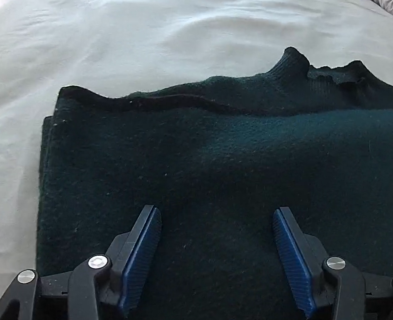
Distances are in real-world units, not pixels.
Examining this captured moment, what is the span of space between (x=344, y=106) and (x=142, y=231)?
193 mm

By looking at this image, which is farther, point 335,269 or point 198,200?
point 198,200

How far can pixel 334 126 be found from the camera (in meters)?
0.15

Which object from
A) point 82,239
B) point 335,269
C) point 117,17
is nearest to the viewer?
point 335,269

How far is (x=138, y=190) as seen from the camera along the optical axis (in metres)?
0.12

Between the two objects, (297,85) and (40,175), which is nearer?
(40,175)

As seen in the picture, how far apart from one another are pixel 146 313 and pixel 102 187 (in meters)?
0.06

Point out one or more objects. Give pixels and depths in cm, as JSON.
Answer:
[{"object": "white bed sheet", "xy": [139, 18], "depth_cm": 28.3}, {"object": "dark green knitted sweater", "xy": [263, 179], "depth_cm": 12.3}]

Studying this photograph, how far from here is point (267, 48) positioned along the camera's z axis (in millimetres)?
259

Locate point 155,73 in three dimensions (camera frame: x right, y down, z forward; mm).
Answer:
(-36, -74, 208)

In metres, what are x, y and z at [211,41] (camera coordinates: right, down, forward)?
(0.015, -0.126, 0.252)

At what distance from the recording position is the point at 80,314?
5.1cm

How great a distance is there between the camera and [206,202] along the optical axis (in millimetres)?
115

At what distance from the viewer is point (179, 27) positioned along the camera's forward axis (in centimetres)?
26.9

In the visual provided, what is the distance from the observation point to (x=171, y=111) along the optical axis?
0.490ft

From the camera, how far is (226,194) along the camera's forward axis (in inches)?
4.63

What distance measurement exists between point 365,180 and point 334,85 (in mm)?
121

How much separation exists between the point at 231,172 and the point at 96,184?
2.55 inches
